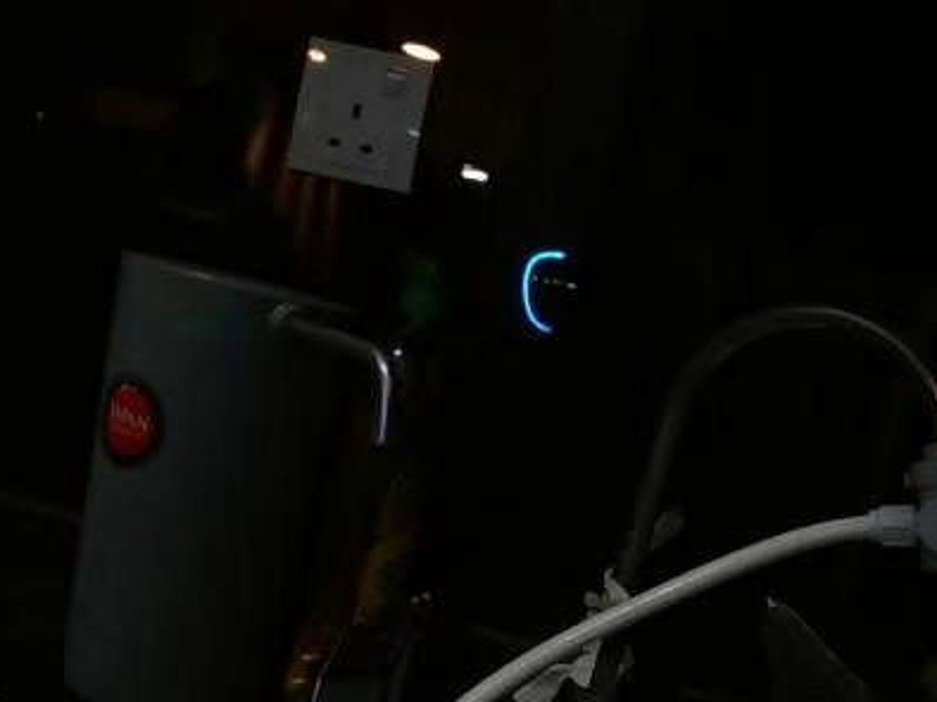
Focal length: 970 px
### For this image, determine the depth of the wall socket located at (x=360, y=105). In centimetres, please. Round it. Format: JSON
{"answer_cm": 60}

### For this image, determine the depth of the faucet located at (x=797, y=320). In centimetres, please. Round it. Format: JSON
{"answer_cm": 50}

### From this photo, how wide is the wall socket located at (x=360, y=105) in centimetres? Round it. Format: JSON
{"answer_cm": 8}

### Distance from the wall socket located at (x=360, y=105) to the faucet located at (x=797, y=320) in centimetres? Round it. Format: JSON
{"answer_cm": 30}

